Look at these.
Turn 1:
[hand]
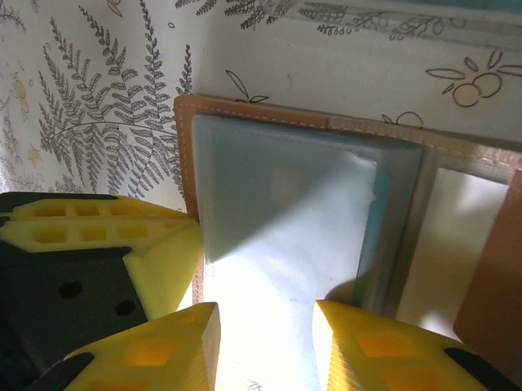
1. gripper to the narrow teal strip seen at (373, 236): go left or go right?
right
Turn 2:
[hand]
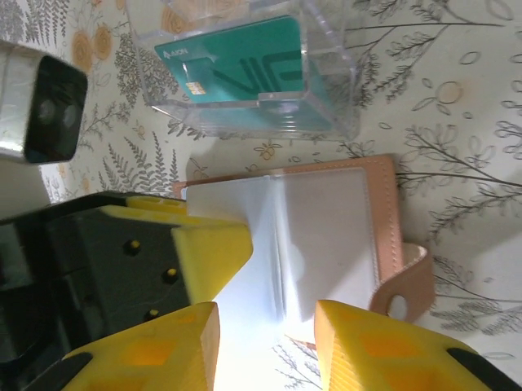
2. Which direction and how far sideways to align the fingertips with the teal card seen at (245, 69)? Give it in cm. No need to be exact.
For the teal card seen at (245, 69): 1 cm left.
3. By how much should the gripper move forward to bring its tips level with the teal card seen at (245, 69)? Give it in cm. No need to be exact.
About 9 cm, forward only.
